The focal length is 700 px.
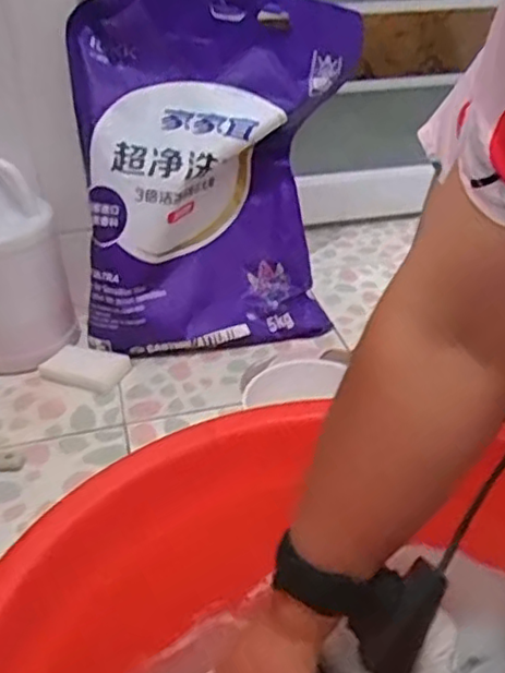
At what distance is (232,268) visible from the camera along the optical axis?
38.87 inches

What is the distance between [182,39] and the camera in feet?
2.930

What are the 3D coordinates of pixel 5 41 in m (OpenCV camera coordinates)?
(-0.331, -0.395, 0.945)

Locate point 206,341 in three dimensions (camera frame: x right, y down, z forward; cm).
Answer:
(-6.4, 0.8, 97.2)

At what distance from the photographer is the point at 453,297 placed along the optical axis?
1.101 ft

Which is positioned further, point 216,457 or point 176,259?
point 176,259

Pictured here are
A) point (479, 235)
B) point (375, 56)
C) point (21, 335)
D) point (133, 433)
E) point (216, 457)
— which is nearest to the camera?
point (479, 235)

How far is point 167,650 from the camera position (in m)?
0.536

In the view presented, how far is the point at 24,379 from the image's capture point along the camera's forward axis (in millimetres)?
957

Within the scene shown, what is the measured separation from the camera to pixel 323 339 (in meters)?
0.987

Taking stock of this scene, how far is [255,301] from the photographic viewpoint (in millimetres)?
993

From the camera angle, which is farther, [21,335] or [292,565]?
[21,335]

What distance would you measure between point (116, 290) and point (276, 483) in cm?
45.5

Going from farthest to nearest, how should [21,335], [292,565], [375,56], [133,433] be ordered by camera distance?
[375,56]
[21,335]
[133,433]
[292,565]

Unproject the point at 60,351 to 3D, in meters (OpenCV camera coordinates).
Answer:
(-0.263, 0.021, 0.959)

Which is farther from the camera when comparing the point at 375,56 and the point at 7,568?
the point at 375,56

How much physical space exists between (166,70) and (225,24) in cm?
9.4

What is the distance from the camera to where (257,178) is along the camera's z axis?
3.250 ft

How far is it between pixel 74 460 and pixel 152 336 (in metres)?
0.218

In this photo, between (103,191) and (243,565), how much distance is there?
1.734 ft

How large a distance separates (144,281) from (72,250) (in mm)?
188

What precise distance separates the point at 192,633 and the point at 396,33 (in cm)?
103.5

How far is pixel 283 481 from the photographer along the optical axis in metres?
0.555
